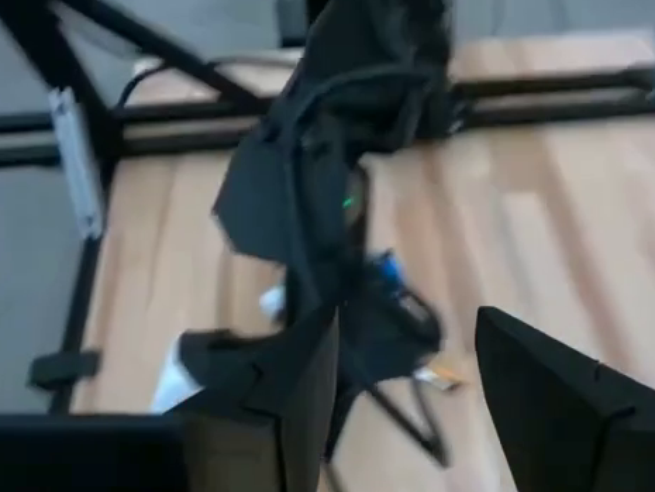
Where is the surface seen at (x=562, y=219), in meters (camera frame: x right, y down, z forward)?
(0.270, -0.031, 0.502)

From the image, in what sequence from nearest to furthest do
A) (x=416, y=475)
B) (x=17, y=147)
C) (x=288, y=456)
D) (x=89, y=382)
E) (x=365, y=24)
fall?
(x=288, y=456)
(x=365, y=24)
(x=416, y=475)
(x=89, y=382)
(x=17, y=147)

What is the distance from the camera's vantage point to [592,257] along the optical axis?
0.48 m

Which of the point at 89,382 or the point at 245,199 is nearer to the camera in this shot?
the point at 245,199

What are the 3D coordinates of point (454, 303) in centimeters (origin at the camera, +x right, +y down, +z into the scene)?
(13.0, 5.9, 45.8)

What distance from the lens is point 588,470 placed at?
0.06 m

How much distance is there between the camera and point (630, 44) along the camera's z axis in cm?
64.6

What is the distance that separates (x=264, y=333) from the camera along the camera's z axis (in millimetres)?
449

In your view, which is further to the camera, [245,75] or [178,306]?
[245,75]

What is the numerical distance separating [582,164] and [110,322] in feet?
1.85

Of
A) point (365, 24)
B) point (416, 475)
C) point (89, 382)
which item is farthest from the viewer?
point (89, 382)

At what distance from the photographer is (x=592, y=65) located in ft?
2.05

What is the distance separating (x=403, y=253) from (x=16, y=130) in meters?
0.49

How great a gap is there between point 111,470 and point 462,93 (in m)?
0.62

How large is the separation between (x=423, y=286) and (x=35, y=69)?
438mm

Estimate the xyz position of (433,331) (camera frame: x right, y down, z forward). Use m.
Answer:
(0.061, 0.050, 0.260)

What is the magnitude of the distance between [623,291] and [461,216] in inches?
7.35

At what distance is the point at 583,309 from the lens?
0.45 meters

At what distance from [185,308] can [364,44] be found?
0.32 metres

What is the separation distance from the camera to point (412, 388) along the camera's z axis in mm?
417

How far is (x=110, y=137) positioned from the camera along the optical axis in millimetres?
550

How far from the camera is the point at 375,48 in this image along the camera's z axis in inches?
10.41

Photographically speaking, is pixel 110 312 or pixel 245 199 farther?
pixel 110 312
